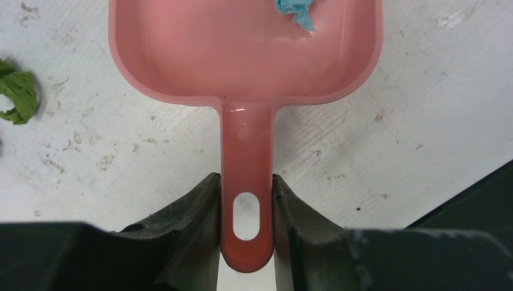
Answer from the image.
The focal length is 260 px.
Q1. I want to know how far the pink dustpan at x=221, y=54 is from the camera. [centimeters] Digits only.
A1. 16.4

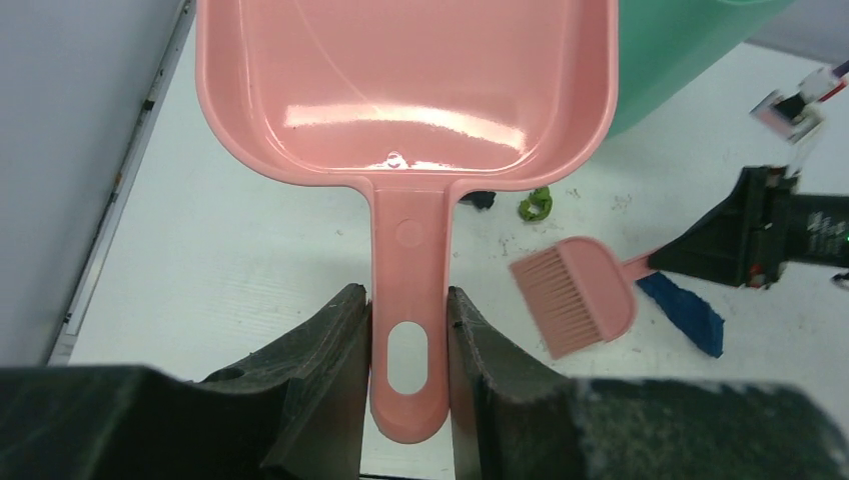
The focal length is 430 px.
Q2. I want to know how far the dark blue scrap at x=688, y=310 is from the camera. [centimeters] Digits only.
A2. 53.2

